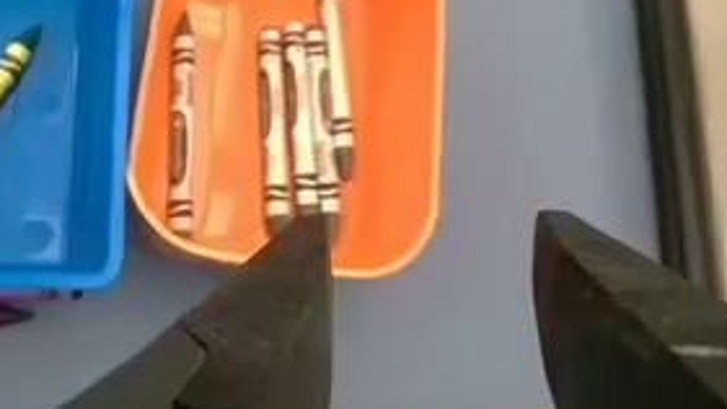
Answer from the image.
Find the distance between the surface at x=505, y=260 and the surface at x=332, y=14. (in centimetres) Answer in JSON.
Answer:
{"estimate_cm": 12.8}
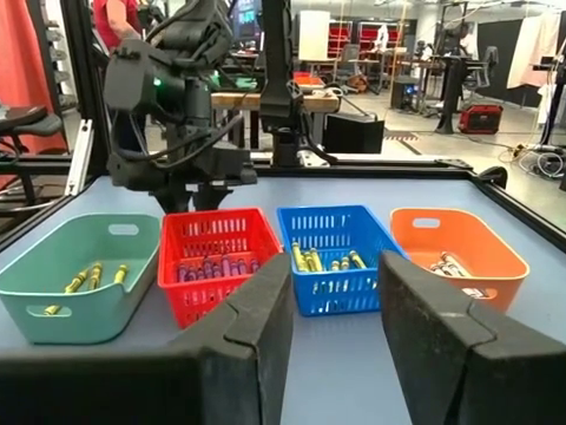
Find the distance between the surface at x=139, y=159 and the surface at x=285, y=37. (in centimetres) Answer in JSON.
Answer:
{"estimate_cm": 35.7}
